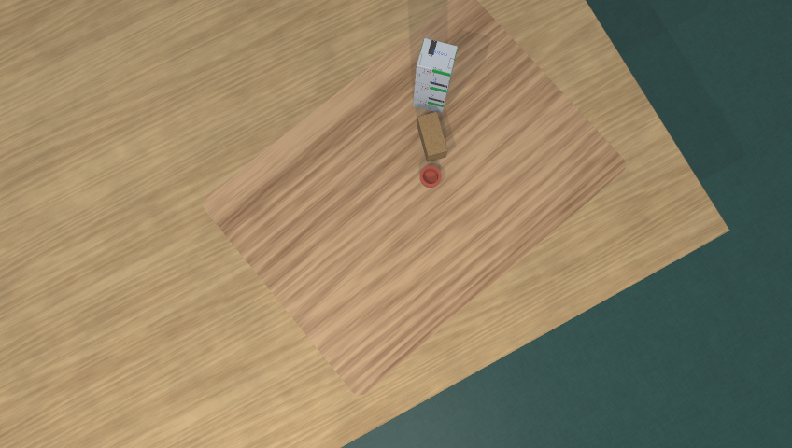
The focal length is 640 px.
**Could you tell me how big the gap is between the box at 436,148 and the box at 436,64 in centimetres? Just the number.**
1.2

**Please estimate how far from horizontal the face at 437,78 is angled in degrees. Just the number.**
90

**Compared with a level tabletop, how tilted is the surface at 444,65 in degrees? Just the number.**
0

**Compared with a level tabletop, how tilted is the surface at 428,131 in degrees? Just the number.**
1

